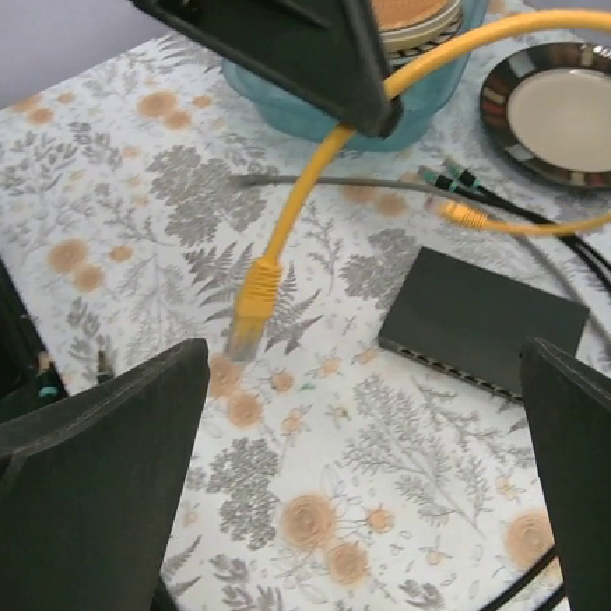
<question>A robot reported the plug as the more distant object compared with the dark grey switch. Was that report accurate?</question>
<answer>no</answer>
<question>If this photo were flipped horizontally, would the dark grey switch appear on the left or right side of the gripper?</question>
<answer>left</answer>
<question>In image coordinates where x increases rightward, what sign, positive or negative, does the horizontal displacement from the plug to the dark grey switch have?</question>
<answer>positive</answer>
<question>If an editor dragged the two together until they overlapped, respecting occlusion by depth, which of the dark grey switch or the plug would get covered?</question>
<answer>the dark grey switch</answer>
<question>From the camera's perspective, should a hand pushing the plug sideways toward the gripper start on its left or right side?</question>
<answer>left</answer>
